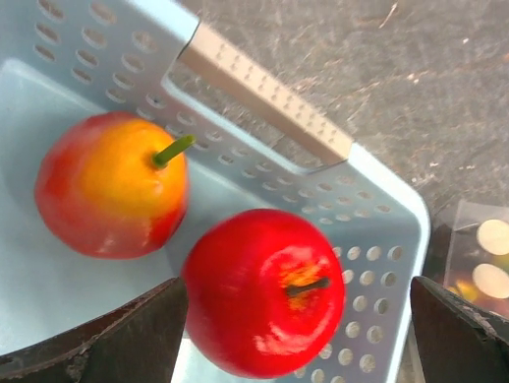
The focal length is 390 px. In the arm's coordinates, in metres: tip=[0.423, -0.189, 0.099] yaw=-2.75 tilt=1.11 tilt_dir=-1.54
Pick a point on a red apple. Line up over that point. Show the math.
Red apple: pixel (262, 275)
Where the gripper would land: (282, 285)
Gap right in the image ≈ -0.009 m
Gap up in the image ≈ 0.005 m
Image right, in the arm's axes = (cos(yaw), sin(yaw)) = (cos(-2.75), sin(-2.75)) = (-0.924, -0.382)
Image up, in the arm's axes = (-sin(yaw), cos(yaw)) = (0.382, -0.924)
Move = gap right · image right + gap up · image up = -0.009 · (-0.924, -0.382) + 0.005 · (0.382, -0.924) = (0.010, -0.001) m
Target = tip + move = (0.423, -0.189) + (0.010, -0.001) = (0.433, -0.190) m
Length of the move = √(0.010² + (-0.001)²) = 0.010 m
Lined up before moving (within 0.02 m)? 0.010 < 0.02, so yes
